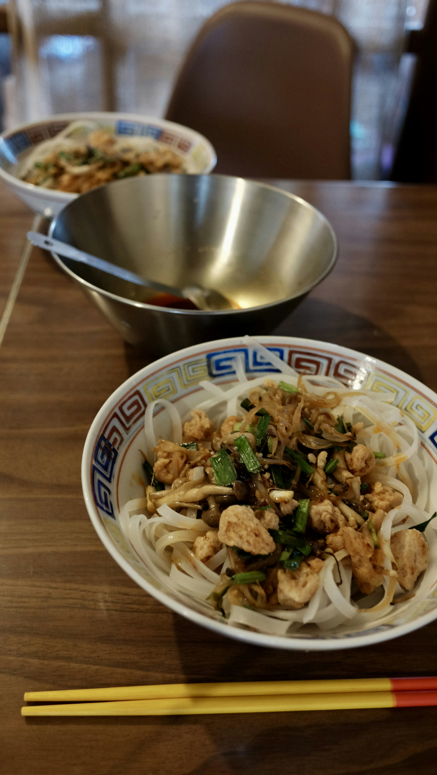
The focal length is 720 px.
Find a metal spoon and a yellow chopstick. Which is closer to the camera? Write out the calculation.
Metal spoon: pixel (131, 277), depth ≈ 50.4 cm
Yellow chopstick: pixel (225, 704), depth ≈ 34.7 cm
Comparison: 34.7 < 50.4
Closer: yellow chopstick
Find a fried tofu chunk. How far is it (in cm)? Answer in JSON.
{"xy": [360, 556], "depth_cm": 35.8}
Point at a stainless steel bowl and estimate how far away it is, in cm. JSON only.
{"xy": [196, 251], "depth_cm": 59.8}
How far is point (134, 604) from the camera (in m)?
0.388
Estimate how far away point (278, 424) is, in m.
0.402
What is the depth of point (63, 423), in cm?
48.3
